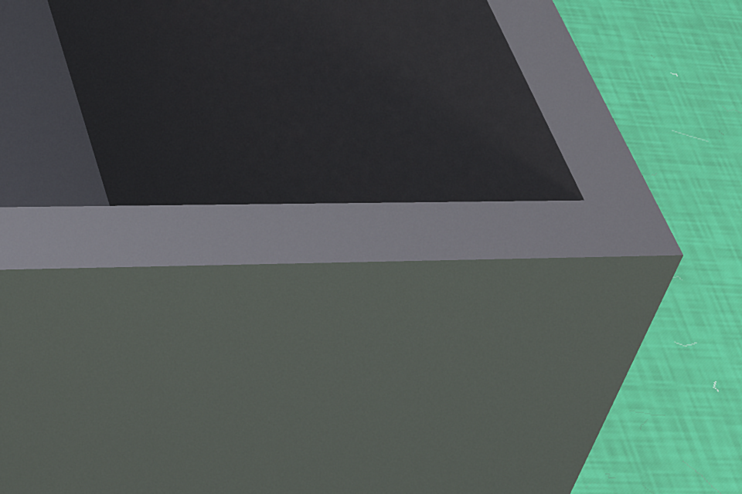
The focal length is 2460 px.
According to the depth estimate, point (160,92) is 53.1 centimeters from the camera.
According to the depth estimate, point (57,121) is 58.6 centimeters from the camera.
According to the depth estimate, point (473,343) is 34.4 centimeters from the camera.
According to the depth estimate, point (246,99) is 47.9 centimeters from the camera.
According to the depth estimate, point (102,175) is 57.4 centimeters from the camera.
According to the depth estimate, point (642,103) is 65.6 centimeters from the camera.
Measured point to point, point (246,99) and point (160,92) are 5.6 centimeters apart.
